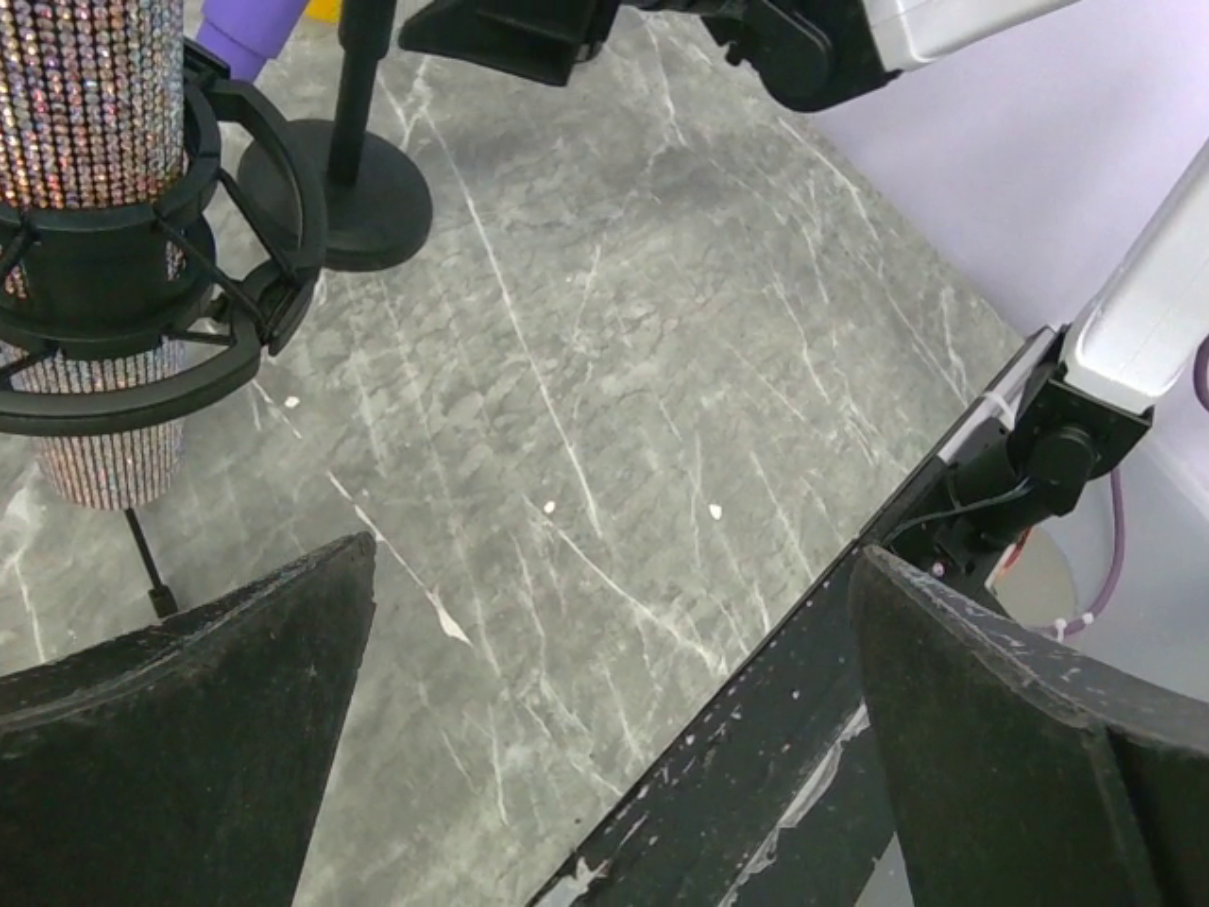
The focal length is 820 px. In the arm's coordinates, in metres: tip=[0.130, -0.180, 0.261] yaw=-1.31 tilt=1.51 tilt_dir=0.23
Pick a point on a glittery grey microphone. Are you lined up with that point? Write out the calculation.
Glittery grey microphone: at (48, 76)
Going straight down, the gripper lands at: (365, 813)
Offset right in the image ≈ -0.105 m
Offset up in the image ≈ 0.046 m
Image right, in the arm's axes = (cos(yaw), sin(yaw)) = (cos(-1.31), sin(-1.31)) = (0.258, -0.966)
Image up, in the arm's axes = (-sin(yaw), cos(yaw)) = (0.966, 0.258)
Move = offset right × image right + offset up × image up = -0.105 × (0.258, -0.966) + 0.046 × (0.966, 0.258) = (0.017, 0.113) m
New position = tip + move = (0.130, -0.180) + (0.017, 0.113) = (0.147, -0.067) m
Distance to move = √(0.017² + 0.113²) = 0.114 m
Lined up (within 0.02 m)? 0.114 ≥ 0.02, so no
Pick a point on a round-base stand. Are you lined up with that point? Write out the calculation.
Round-base stand: at (382, 206)
Going straight down, the gripper lands at: (365, 813)
Offset right in the image ≈ -0.060 m, after correcting for the viewing angle (in raw pixels, the point is right of the landing spot)
Offset up in the image ≈ 0.327 m
Image right, in the arm's axes = (cos(yaw), sin(yaw)) = (cos(-1.31), sin(-1.31)) = (0.258, -0.966)
Image up, in the arm's axes = (-sin(yaw), cos(yaw)) = (0.966, 0.258)
Move = offset right × image right + offset up × image up = -0.060 × (0.258, -0.966) + 0.327 × (0.966, 0.258) = (0.300, 0.142) m
New position = tip + move = (0.130, -0.180) + (0.300, 0.142) = (0.430, -0.038) m
Distance to move = √(0.300² + 0.142²) = 0.332 m
Lined up (within 0.02 m)? 0.332 ≥ 0.02, so no
